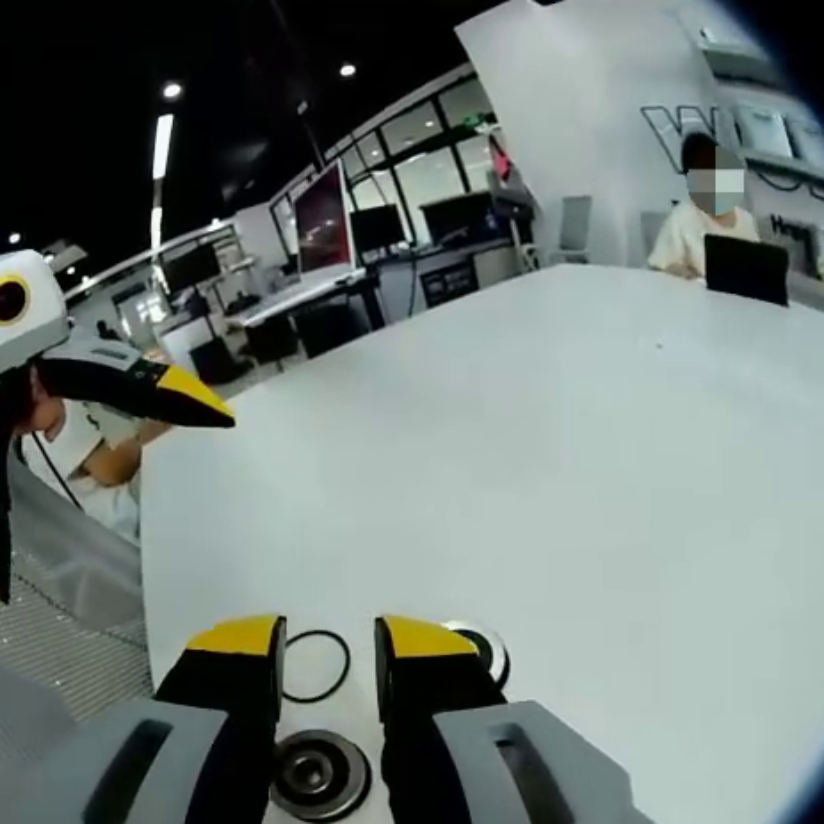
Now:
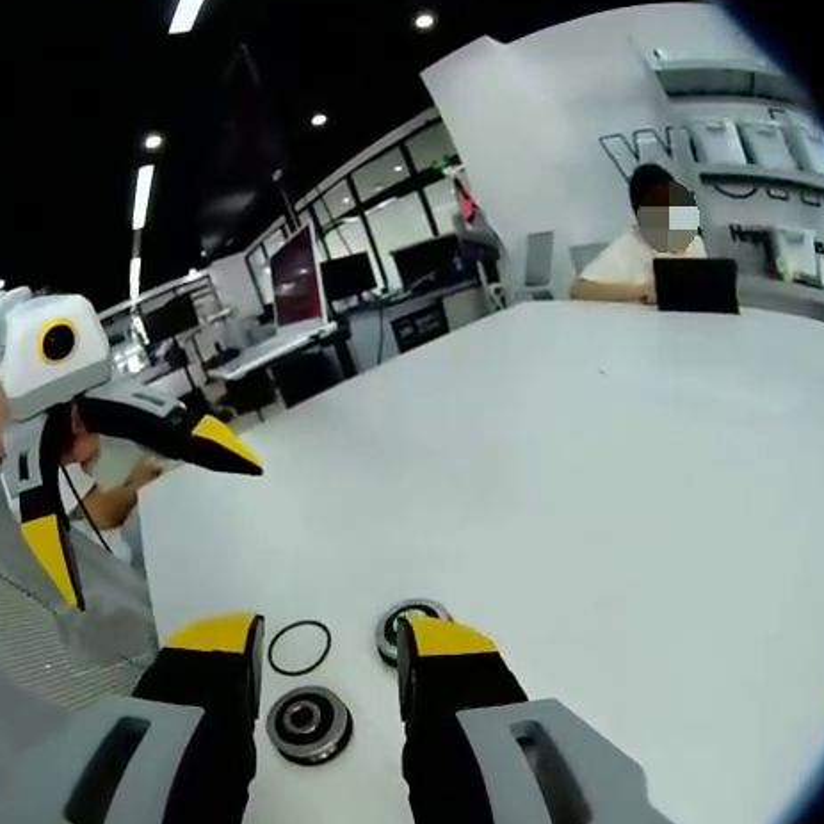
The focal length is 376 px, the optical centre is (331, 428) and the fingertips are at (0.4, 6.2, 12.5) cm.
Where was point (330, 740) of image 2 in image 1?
[344, 802]
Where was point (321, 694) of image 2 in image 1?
[333, 743]
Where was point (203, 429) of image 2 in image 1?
[170, 380]
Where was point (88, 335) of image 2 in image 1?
[40, 291]
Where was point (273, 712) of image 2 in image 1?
[277, 754]
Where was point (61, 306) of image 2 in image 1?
[10, 263]
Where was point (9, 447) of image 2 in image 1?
out of view
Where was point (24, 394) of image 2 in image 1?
out of view
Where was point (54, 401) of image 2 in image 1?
[7, 365]
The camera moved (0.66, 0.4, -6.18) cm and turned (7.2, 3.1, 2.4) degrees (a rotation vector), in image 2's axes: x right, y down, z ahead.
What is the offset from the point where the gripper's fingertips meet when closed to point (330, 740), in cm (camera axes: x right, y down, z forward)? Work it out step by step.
Same point in image 1: (344, 802)
Lens distortion: too large to triangulate
Estimated depth ~ 13.1 cm
Right of the camera ~ 0.0 cm
Down from the camera ~ 14.6 cm
Offset = (right, down, depth) - fingertips = (0.0, 14.6, 13.1) - (0.4, 6.2, 12.5) = (-0.4, 8.4, 0.6) cm
Between the fingers? no
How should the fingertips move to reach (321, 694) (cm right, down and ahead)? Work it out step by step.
Same point in image 1: (333, 743)
Lens distortion: too large to triangulate
Estimated depth ~ 15.8 cm
Right of the camera ~ -0.5 cm
Down from the camera ~ 13.7 cm
Offset = (right, down, depth) - fingertips = (-0.5, 13.7, 15.8) - (0.4, 6.2, 12.5) = (-0.9, 7.5, 3.3) cm
Between the fingers? no
